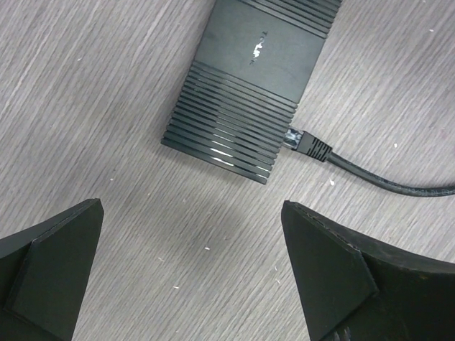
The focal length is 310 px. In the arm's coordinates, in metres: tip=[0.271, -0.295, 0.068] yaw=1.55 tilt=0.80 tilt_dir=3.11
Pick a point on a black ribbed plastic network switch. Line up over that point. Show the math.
Black ribbed plastic network switch: pixel (261, 44)
Going straight down, the gripper lands at: (189, 191)
Error right in the picture ≈ 0.039 m
Error up in the picture ≈ 0.086 m
Picture right, in the arm's axes = (cos(yaw), sin(yaw)) = (cos(1.55), sin(1.55)) = (0.021, 1.000)
Picture up, in the arm's axes = (-sin(yaw), cos(yaw)) = (-1.000, 0.021)
Move = error right × picture right + error up × picture up = 0.039 × (0.021, 1.000) + 0.086 × (-1.000, 0.021) = (-0.085, 0.041) m
Target = tip + move = (0.271, -0.295) + (-0.085, 0.041) = (0.186, -0.254) m
Distance to move = √((-0.085)² + 0.041²) = 0.094 m
Lined up before moving (within 0.02 m)? 0.094 ≥ 0.02, so no
